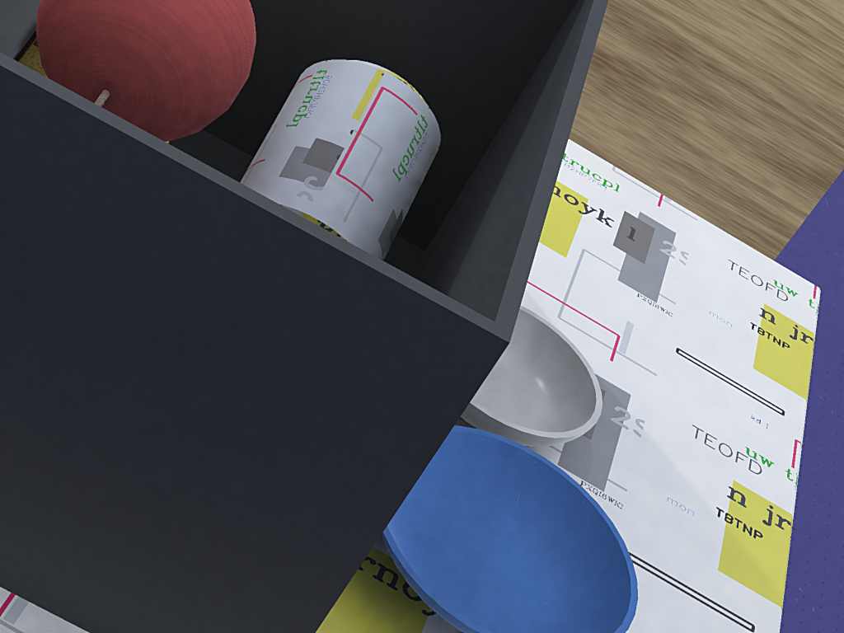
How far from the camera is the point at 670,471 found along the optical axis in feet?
2.528

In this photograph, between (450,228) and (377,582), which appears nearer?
(377,582)

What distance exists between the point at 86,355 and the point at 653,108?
703mm

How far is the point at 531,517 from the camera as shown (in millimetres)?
689

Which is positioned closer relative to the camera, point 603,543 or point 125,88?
point 125,88

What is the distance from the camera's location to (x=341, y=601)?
0.618 meters

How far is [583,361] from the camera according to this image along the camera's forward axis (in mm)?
761

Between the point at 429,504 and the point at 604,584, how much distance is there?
72 mm

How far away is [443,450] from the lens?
67.9cm

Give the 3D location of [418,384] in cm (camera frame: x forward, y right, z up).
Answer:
(48.2, -0.1, -1.9)

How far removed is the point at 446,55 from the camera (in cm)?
75.2

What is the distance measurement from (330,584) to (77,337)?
106 mm

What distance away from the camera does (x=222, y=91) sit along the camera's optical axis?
0.601m

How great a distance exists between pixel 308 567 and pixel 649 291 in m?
0.393

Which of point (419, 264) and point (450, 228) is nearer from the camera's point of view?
point (450, 228)

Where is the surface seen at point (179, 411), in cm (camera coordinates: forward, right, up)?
(50.3, -6.9, -2.7)

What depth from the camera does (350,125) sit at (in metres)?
0.654
